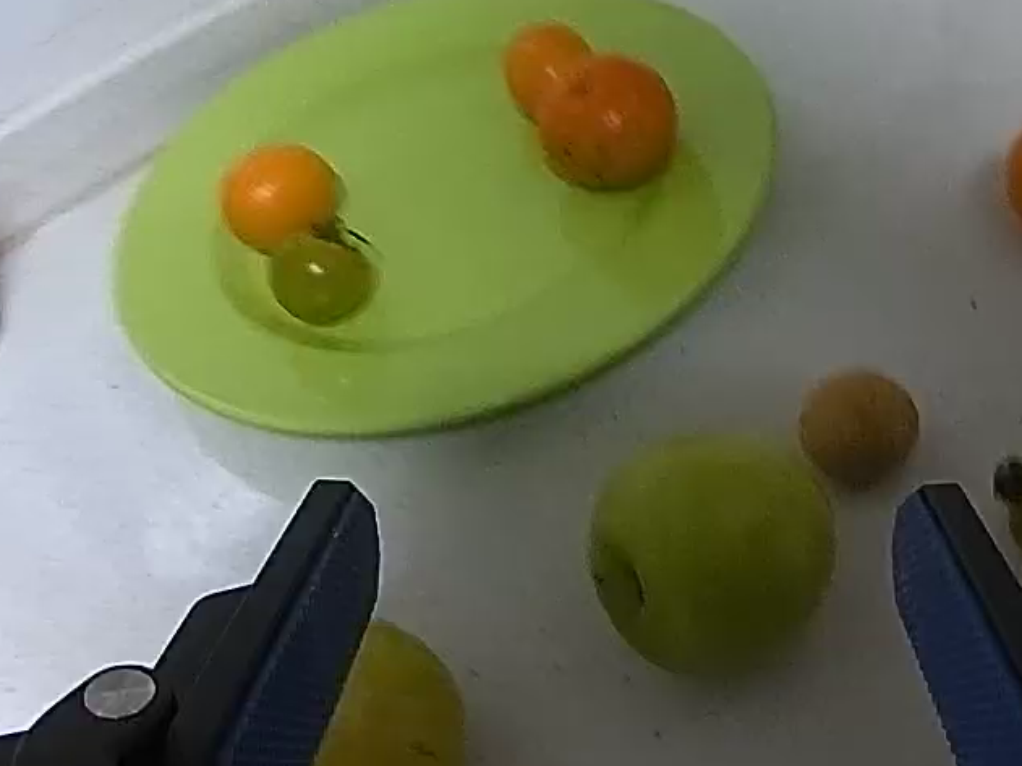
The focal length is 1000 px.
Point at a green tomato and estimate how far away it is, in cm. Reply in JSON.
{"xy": [318, 274], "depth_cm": 27.3}
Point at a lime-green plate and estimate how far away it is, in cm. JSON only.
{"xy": [515, 280], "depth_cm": 29.1}
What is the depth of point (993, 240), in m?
0.284
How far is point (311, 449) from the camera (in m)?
0.260
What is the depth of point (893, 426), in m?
0.220
